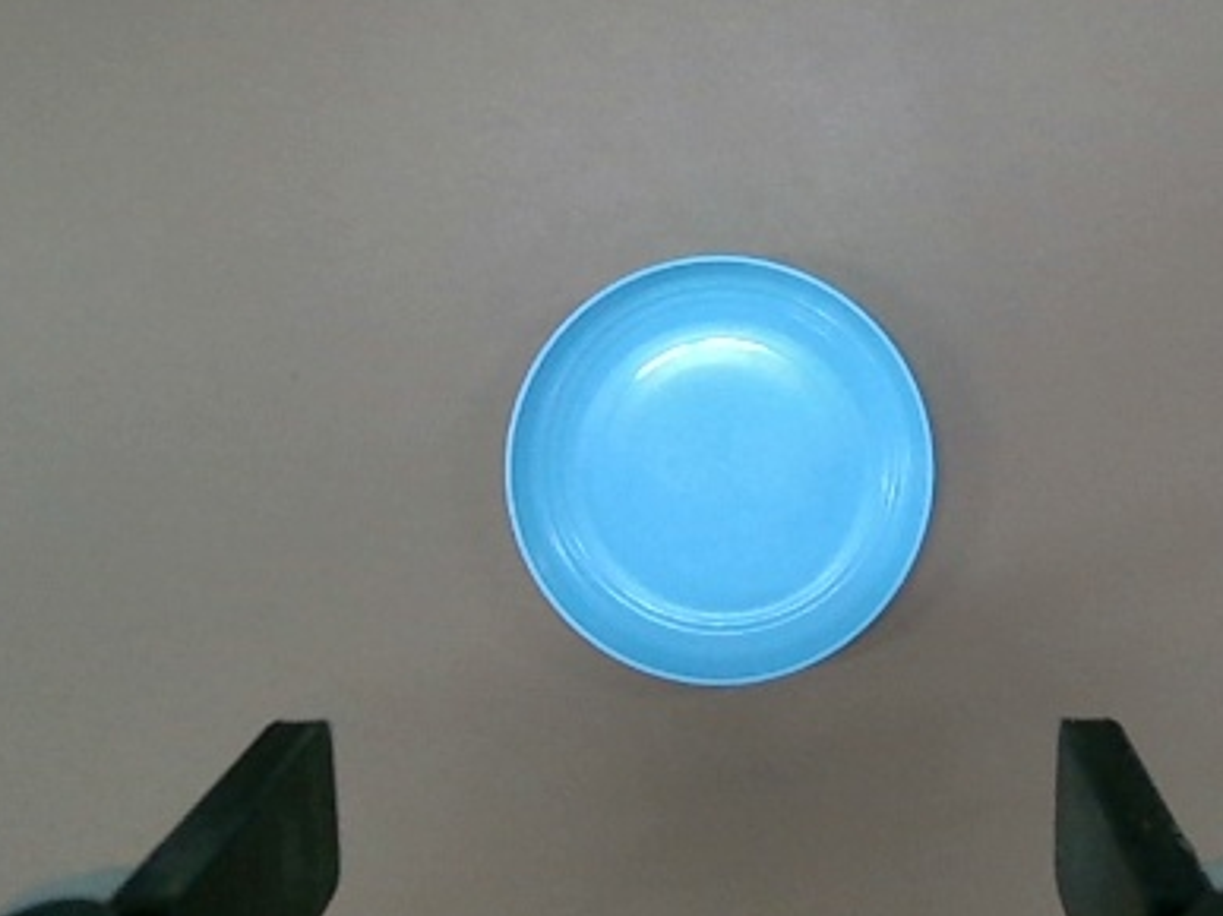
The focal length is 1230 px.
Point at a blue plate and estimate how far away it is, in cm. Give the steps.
Pixel: (722, 459)
Edges: (507, 470), (933, 470)
Span in pixels = 933 − 507 = 426 px
Physical span ≈ 19.8 cm
Depth = focal length × physical span / span in pixels = 1230 × 19.8 / 426 = 57.2 cm
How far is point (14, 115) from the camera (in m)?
0.597
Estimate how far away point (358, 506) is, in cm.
58.9
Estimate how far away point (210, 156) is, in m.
0.595
